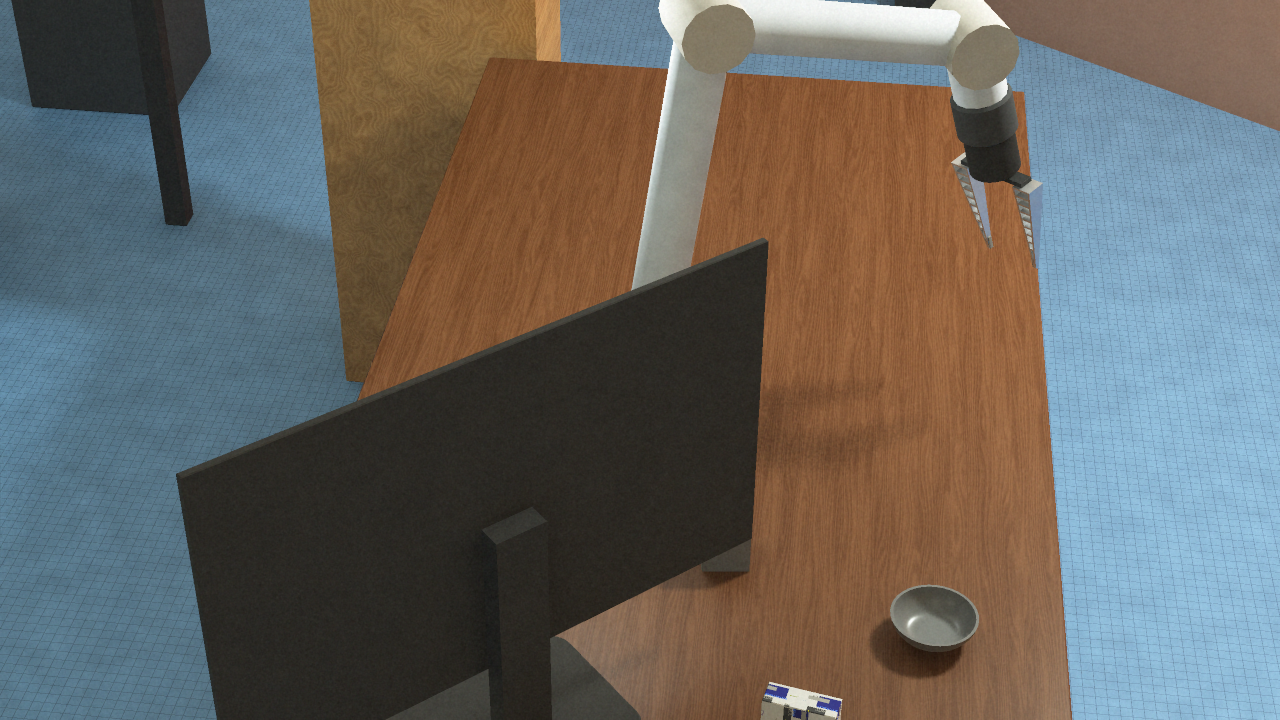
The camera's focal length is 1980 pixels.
Please give distance of the point at x=447, y=716 from the bowl seen at x=934, y=617. No need to be exact. Don't use digits.
Fifty-three centimetres

what depth is the bowl seen at x=934, y=617 at
No need to be exact. Don't use digits.
Two hundred ten centimetres

Depth of the point at x=547, y=717 from the viewer? No need to be exact. Don't use digits.
One hundred ninety-five centimetres

For the point at x=527, y=202 and the point at x=447, y=716, whose distance to the camera is larger?
The point at x=527, y=202

How far away from the viewer does the point at x=283, y=506 sit? No need to be exact. Don't use digits.
One hundred sixty-three centimetres

Give the depth of the point at x=273, y=605 relative to the camera. No need to be exact. Don't use digits.
One hundred sixty-eight centimetres

depth from camera for the point at x=464, y=695
No need to be exact. Don't use digits.
One hundred ninety-nine centimetres

